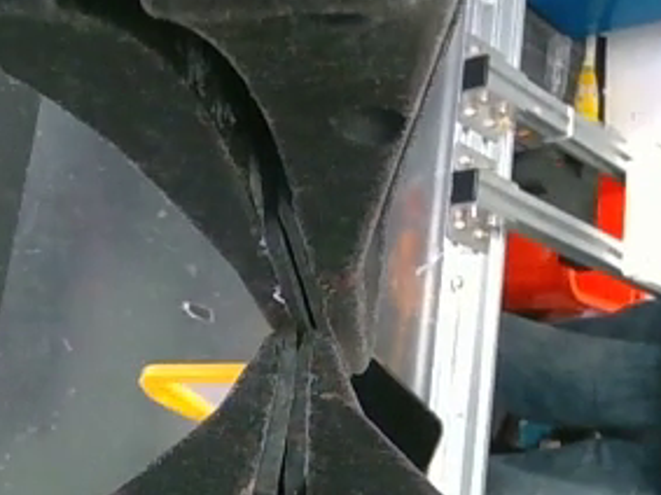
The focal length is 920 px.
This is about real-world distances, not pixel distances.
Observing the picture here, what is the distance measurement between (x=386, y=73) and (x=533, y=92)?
32.04 inches

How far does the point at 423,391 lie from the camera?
30.35 inches

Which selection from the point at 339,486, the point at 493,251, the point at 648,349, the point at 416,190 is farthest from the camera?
the point at 648,349

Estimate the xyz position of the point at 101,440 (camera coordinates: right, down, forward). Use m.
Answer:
(-0.138, 0.116, 0.553)

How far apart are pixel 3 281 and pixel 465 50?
491mm

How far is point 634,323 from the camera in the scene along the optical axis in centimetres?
112.7

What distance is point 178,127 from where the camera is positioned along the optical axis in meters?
0.104

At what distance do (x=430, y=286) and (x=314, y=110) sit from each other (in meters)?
0.699

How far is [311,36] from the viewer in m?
0.080

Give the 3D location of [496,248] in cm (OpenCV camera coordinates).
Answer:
(15.3, 0.1, 84.5)

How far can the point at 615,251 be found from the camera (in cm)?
96.1

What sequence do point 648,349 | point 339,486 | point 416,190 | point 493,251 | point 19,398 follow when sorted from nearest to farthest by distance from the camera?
point 339,486, point 19,398, point 416,190, point 493,251, point 648,349

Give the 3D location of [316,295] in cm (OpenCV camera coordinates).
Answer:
(-0.2, 0.7, 14.1)

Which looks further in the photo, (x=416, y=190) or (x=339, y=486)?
(x=416, y=190)

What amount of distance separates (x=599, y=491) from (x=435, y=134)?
516 millimetres

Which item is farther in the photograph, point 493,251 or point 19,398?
point 493,251

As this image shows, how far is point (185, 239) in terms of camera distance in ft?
2.000

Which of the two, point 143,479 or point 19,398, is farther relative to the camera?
point 19,398

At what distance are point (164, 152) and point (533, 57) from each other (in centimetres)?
244.7

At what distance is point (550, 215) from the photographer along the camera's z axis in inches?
34.19

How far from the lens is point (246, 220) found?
4.86 inches

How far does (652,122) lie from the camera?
2421mm

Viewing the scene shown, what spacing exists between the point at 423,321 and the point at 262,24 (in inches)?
27.90
